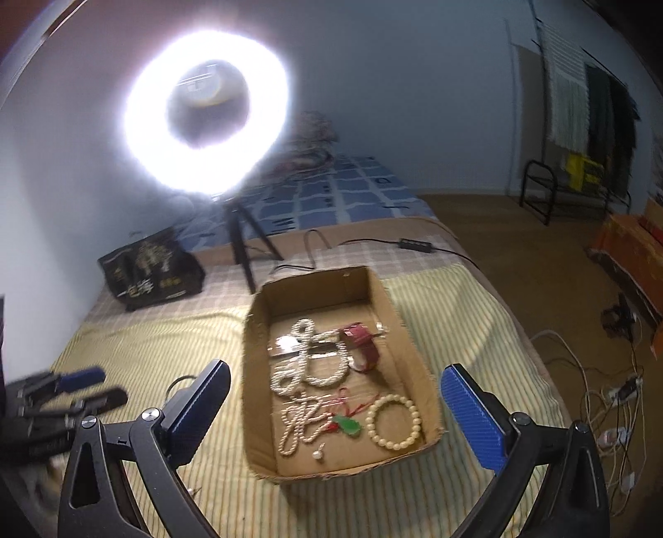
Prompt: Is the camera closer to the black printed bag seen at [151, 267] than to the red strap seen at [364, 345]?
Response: No

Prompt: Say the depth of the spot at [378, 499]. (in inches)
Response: ~7.0 in

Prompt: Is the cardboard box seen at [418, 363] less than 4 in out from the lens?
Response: No

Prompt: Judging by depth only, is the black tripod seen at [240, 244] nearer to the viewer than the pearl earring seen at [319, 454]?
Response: No

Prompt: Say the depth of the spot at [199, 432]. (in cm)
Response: ~7.5 cm

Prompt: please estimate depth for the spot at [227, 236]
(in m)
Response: ~0.689 m

